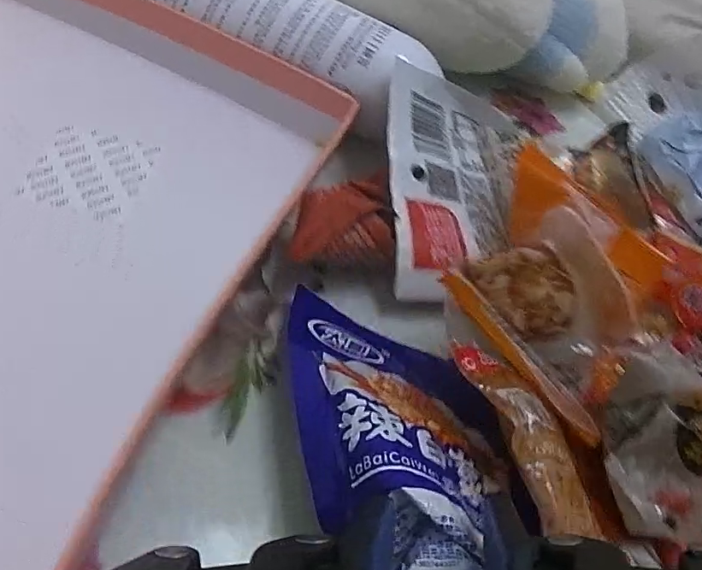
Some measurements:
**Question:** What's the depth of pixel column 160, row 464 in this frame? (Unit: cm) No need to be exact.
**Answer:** 20 cm

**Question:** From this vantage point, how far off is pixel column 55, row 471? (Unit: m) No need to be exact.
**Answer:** 0.18 m

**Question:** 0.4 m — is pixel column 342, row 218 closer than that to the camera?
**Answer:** Yes

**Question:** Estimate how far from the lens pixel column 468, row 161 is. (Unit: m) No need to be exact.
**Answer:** 0.31 m

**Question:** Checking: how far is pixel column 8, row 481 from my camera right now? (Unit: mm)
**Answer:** 173 mm

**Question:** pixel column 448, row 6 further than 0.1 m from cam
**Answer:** Yes

